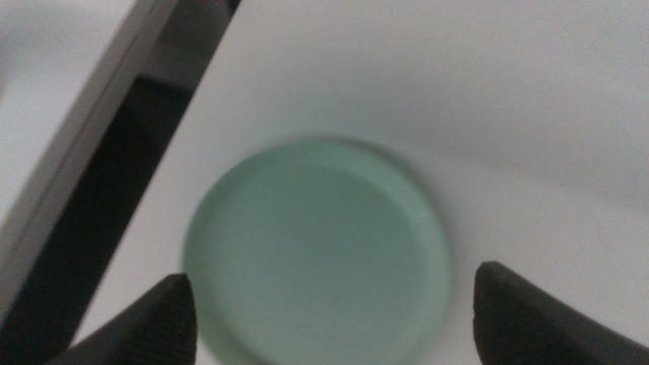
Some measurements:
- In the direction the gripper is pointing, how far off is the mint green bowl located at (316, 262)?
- Approx. 190 millimetres.
